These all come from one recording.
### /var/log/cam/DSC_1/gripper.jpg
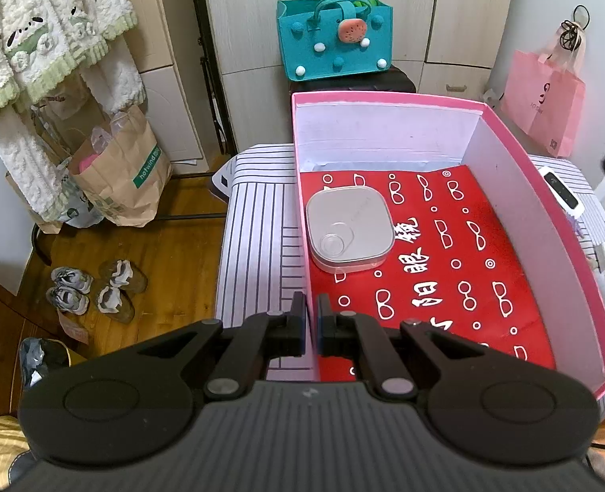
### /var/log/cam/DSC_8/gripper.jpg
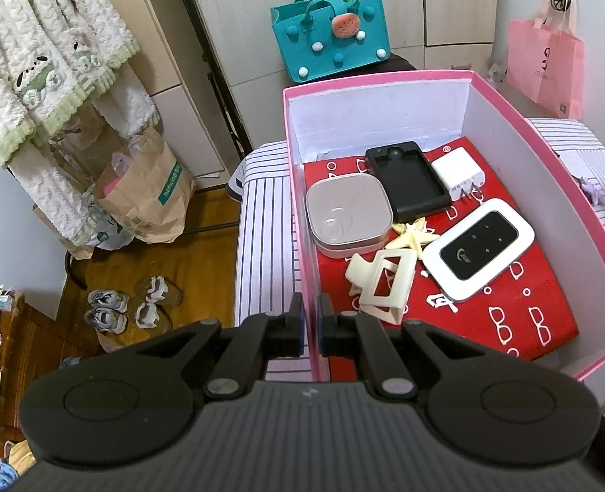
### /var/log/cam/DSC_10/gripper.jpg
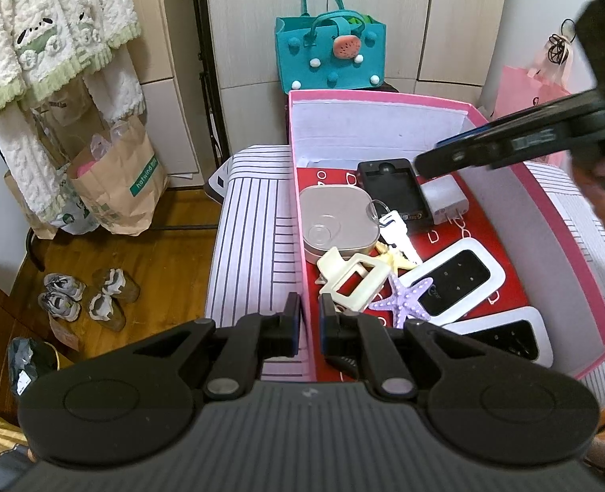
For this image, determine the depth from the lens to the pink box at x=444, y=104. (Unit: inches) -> 10.6 in
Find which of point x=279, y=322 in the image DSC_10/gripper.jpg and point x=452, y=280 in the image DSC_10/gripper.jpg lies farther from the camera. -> Point x=452, y=280 in the image DSC_10/gripper.jpg
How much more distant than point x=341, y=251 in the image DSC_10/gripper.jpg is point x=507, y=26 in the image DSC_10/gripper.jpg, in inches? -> 18.1 in
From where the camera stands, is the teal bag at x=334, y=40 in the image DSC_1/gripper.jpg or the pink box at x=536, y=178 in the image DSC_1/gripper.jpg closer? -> The pink box
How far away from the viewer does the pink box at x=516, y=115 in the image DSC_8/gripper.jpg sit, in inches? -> 7.6 in
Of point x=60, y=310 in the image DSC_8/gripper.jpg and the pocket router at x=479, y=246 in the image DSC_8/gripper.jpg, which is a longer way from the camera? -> Point x=60, y=310 in the image DSC_8/gripper.jpg
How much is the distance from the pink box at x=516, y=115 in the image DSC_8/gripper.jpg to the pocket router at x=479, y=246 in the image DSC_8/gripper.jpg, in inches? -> 4.9 in
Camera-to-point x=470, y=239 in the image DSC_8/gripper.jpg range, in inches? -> 8.9 in
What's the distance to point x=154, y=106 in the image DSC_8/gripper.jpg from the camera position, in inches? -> 36.9 in
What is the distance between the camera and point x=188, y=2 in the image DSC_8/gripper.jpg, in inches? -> 24.7 in
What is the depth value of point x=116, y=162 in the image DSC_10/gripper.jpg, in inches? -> 30.4 in
